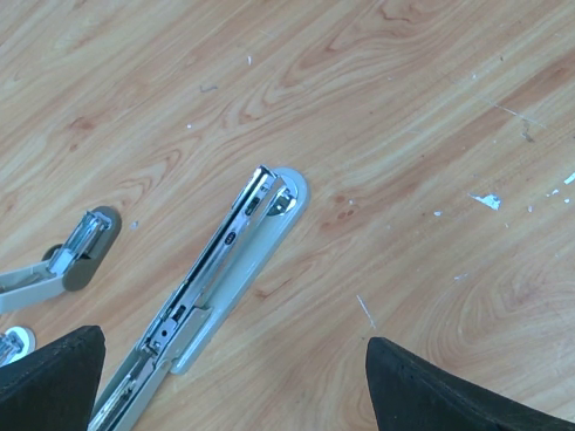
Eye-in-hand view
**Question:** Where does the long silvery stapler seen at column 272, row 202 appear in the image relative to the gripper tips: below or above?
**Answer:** In the image, the long silvery stapler seen at column 272, row 202 is above the gripper tips.

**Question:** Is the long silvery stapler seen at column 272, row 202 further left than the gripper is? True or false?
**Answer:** False

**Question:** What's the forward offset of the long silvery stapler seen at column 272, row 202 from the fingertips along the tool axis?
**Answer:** 0.143 m ahead.

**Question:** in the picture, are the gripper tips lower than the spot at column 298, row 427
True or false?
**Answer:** False.

